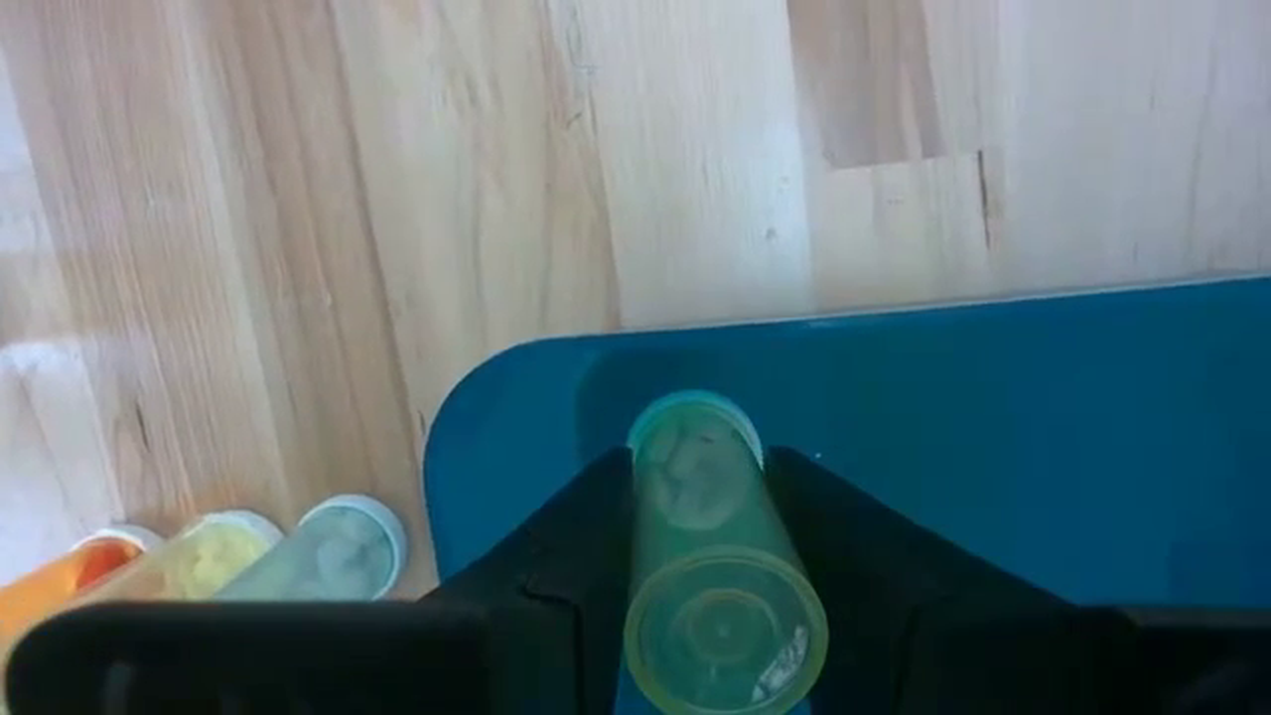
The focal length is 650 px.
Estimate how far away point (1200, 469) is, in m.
0.146
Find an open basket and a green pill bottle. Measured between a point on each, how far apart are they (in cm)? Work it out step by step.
Open basket: at (1033, 398), depth ≈ 14.5 cm
Green pill bottle: at (709, 547), depth ≈ 7.5 cm
Gap in the image plane ≈ 8.2 cm
Depth gap = 14.5 − 7.5 = 7.0 cm
Total distance = √(gap in the image plane² + depth gap²) = √(8.2² + 7.0²) = 10.8 cm
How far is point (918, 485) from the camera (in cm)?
14.9
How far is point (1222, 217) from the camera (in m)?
0.138
